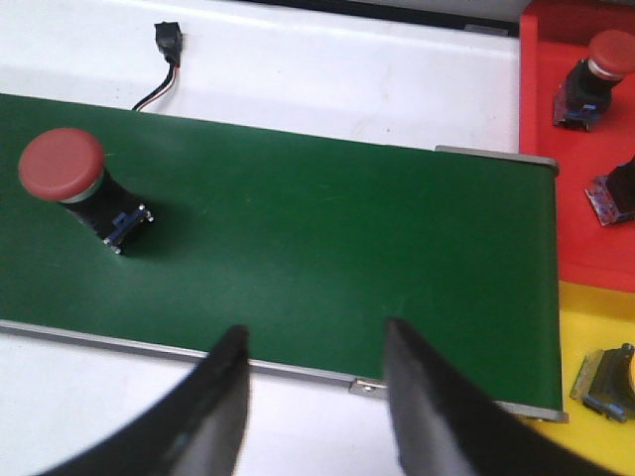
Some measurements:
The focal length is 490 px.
What's the depth of point column 83, row 15 in this frame? A rough figure will do. It's 451 millimeters away.
Where along the depth axis is point column 228, row 407, counting from the camera? A rough figure will do. It's about 91 millimeters away.
Which object has the greater depth, point column 417, row 362 or point column 542, row 210? Probably point column 542, row 210.
Please tell me the depth of point column 545, row 252 as seen from the camera. A rough figure will do. Depth: 292 millimeters.
